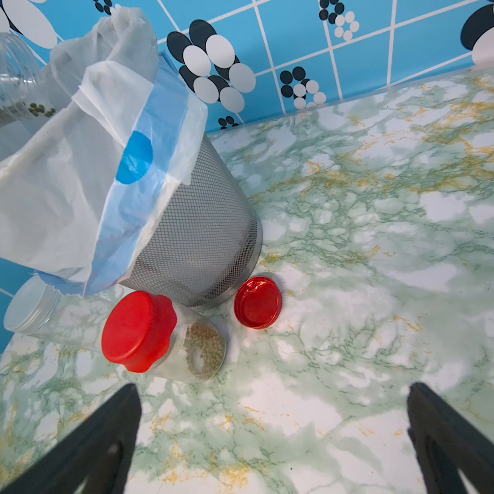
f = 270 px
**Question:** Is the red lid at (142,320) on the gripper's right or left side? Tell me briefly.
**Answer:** Left!

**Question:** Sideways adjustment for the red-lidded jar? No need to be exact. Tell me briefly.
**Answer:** About 10 centimetres left, I think.

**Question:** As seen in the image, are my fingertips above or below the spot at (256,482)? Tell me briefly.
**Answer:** The fingertips appear above the spot at (256,482) in the image.

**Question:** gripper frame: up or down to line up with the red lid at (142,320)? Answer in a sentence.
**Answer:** For pointing at the red lid at (142,320), the required vertical shift in the gripper frame is down.

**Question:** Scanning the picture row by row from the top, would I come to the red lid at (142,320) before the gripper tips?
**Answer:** Yes.

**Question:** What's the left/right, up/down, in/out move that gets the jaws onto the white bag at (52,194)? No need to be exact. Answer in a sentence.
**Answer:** I'd say 15 centimetres left, 3 centimetres up and 12 centimetres forward.

